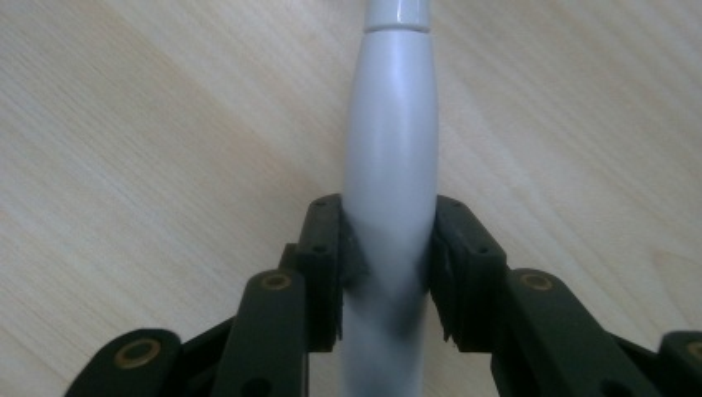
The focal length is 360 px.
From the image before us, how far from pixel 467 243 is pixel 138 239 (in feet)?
0.395

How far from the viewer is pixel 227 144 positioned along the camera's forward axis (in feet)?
0.433

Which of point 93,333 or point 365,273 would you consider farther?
point 93,333

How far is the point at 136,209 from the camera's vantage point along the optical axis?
0.134 meters

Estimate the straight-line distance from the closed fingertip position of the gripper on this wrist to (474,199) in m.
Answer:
0.043

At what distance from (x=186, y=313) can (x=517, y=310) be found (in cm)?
12.1

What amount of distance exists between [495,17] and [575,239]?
87mm

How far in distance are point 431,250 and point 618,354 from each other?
4.5 centimetres

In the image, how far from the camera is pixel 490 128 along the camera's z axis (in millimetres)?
131

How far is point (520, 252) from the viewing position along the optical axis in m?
0.135

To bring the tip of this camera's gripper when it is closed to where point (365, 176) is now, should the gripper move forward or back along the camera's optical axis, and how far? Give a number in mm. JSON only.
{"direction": "back", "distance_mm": 25}

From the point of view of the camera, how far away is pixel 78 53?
129 mm

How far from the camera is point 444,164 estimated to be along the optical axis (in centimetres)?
13.3

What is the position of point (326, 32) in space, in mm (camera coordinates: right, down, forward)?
(-8, -60, 128)

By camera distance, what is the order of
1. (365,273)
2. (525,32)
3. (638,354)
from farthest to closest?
(525,32) → (365,273) → (638,354)

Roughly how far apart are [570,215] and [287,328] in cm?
12.1

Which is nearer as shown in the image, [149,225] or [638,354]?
[638,354]

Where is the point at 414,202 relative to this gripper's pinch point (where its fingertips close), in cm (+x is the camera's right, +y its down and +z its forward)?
(0.7, -0.6, -2.6)

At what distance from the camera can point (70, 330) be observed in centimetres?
13.8

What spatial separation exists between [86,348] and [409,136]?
147mm

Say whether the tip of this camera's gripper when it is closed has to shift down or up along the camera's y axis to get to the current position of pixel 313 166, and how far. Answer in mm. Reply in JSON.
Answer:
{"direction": "up", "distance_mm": 18}

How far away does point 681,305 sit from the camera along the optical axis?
0.449 feet

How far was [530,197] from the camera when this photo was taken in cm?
13.4

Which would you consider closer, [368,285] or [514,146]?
[368,285]

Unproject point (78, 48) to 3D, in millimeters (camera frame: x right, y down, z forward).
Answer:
(-98, -54, 129)

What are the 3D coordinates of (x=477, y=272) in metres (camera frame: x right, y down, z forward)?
(0.025, 0.015, 0.072)

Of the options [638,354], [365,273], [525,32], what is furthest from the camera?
[525,32]
